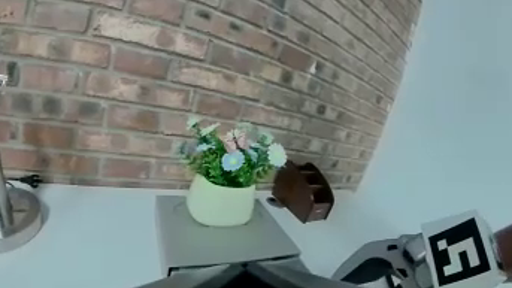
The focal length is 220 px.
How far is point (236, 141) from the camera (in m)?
0.353
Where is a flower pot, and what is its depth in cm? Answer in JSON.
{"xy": [212, 205], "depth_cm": 37.9}
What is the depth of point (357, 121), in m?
0.800
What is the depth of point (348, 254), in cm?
49.8
